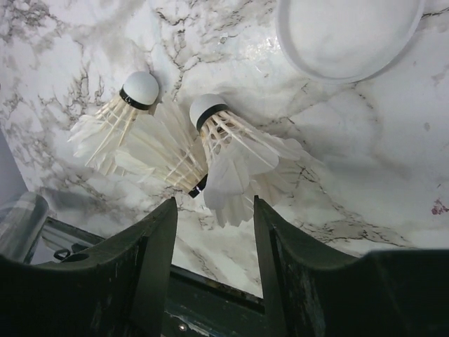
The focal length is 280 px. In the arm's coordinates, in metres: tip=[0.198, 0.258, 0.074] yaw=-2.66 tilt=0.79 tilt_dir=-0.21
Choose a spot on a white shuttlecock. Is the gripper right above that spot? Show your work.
White shuttlecock: at (99, 133)
Spot straight below the gripper: (215, 206)
Offset right in the picture: about -0.128 m
Offset up in the picture: about 0.018 m
Picture right, in the arm's axes = (cos(yaw), sin(yaw)) = (cos(-2.66), sin(-2.66)) = (-0.886, -0.463)
Picture up, in the arm's axes = (-sin(yaw), cos(yaw)) = (0.463, -0.886)
Move = offset right * picture right + offset up * picture up = -0.128 * (-0.886, -0.463) + 0.018 * (0.463, -0.886) = (0.122, 0.043) m
New position = tip + move = (0.198, 0.258) + (0.122, 0.043) = (0.320, 0.301) m
Distance to move = sqrt(0.122^2 + 0.043^2) = 0.129 m
Lined up (within 0.02 m)? 0.129 >= 0.02, so no
